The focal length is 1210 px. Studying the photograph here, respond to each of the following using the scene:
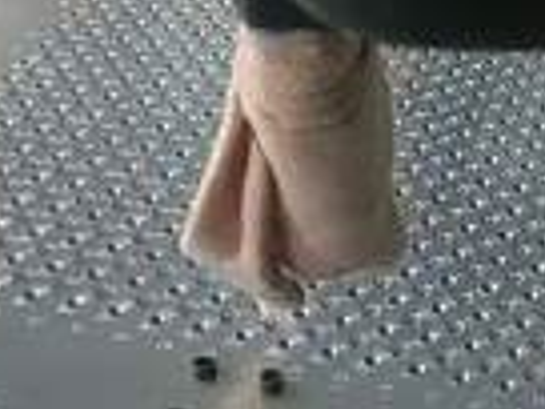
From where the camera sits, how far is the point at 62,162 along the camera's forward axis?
0.66 meters

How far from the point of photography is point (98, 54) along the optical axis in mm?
747

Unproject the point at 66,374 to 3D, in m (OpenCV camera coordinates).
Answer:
(-0.085, 0.071, 0.539)

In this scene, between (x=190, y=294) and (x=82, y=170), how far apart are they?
117 mm

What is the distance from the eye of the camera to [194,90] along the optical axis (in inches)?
28.00

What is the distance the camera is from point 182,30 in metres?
0.76

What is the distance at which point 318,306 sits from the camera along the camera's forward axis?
1.845 feet

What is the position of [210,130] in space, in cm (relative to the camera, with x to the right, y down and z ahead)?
(-3.3, -4.1, 67.9)

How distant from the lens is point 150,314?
1.857ft

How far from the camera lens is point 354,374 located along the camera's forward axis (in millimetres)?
527

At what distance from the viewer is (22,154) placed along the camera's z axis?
669 millimetres

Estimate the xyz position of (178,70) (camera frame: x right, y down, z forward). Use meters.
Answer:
(-0.054, -0.078, 0.728)

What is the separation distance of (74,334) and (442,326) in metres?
0.16

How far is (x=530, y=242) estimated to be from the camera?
1.940 ft
